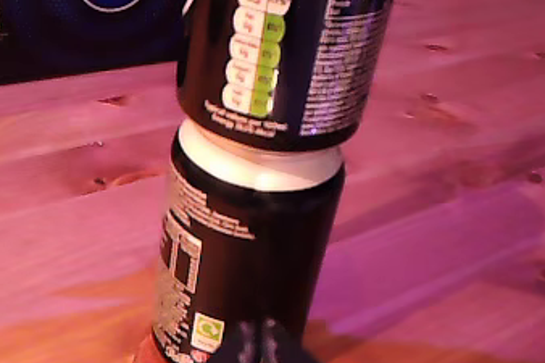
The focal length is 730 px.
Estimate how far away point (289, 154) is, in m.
0.225
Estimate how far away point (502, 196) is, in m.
0.453
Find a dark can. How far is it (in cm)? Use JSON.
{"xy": [249, 213], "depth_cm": 23.5}
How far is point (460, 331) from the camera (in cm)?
34.6
